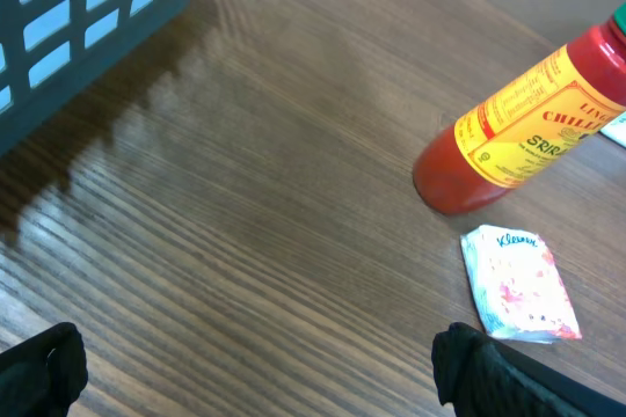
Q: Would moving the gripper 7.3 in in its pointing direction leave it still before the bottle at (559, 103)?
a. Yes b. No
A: b.
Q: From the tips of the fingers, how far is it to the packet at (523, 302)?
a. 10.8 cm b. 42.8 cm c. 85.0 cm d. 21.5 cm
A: d.
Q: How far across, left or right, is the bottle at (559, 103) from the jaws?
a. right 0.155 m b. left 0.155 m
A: a.
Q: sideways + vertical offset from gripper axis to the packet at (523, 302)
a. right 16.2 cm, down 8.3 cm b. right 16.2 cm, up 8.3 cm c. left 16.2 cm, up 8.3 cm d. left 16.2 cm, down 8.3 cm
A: a.
